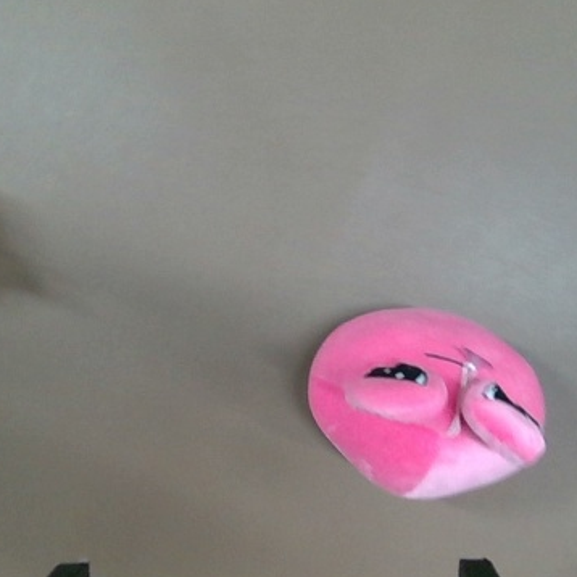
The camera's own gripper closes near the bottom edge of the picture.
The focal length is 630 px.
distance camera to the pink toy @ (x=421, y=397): 14.8in
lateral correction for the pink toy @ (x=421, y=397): right
